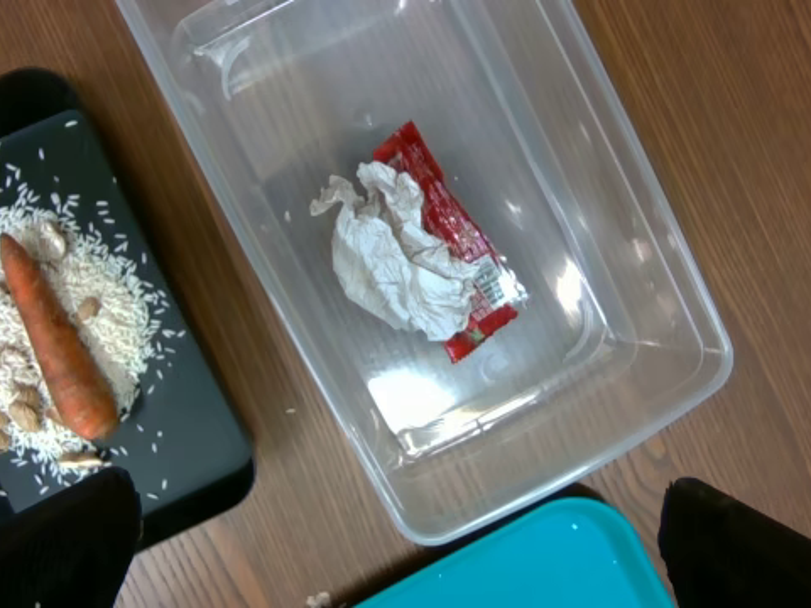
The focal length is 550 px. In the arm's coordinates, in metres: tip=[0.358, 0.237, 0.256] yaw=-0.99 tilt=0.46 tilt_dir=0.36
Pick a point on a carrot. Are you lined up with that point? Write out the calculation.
Carrot: pixel (80, 389)
Going straight down, the gripper lands at: (357, 353)
Gap right in the picture ≈ -0.160 m
Gap up in the picture ≈ -0.018 m
Picture right, in the arm's axes = (cos(yaw), sin(yaw)) = (cos(-0.99), sin(-0.99)) = (0.549, -0.836)
Picture up, in the arm's axes = (-sin(yaw), cos(yaw)) = (0.836, 0.549)
Move = gap right * picture right + gap up * picture up = -0.160 * (0.549, -0.836) + (-0.018) * (0.836, 0.549) = (-0.103, 0.124) m
New position = tip + move = (0.358, 0.237) + (-0.103, 0.124) = (0.255, 0.361) m
Length of the move = sqrt((-0.103)^2 + 0.124^2) = 0.161 m
Lined up (within 0.02 m)? 0.161 >= 0.02, so no
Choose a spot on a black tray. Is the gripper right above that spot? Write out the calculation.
Black tray: pixel (19, 112)
Going straight down, the gripper lands at: (357, 353)
Gap right in the picture ≈ -0.200 m
Gap up in the picture ≈ 0.143 m
Picture right, in the arm's axes = (cos(yaw), sin(yaw)) = (cos(-0.99), sin(-0.99)) = (0.549, -0.836)
Picture up, in the arm's axes = (-sin(yaw), cos(yaw)) = (0.836, 0.549)
Move = gap right * picture right + gap up * picture up = -0.200 * (0.549, -0.836) + 0.143 * (0.836, 0.549) = (0.010, 0.246) m
New position = tip + move = (0.358, 0.237) + (0.010, 0.246) = (0.368, 0.483) m
Length of the move = sqrt(0.010^2 + 0.246^2) = 0.246 m
Lined up (within 0.02 m)? 0.246 >= 0.02, so no
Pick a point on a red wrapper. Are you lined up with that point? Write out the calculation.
Red wrapper: pixel (402, 152)
Going straight down, the gripper lands at: (357, 353)
Gap right in the picture ≈ 0.023 m
Gap up in the picture ≈ 0.117 m
Picture right, in the arm's axes = (cos(yaw), sin(yaw)) = (cos(-0.99), sin(-0.99)) = (0.549, -0.836)
Picture up, in the arm's axes = (-sin(yaw), cos(yaw)) = (0.836, 0.549)
Move = gap right * picture right + gap up * picture up = 0.023 * (0.549, -0.836) + 0.117 * (0.836, 0.549) = (0.110, 0.045) m
New position = tip + move = (0.358, 0.237) + (0.110, 0.045) = (0.468, 0.282) m
Length of the move = sqrt(0.110^2 + 0.045^2) = 0.119 m
Lined up (within 0.02 m)? 0.119 >= 0.02, so no
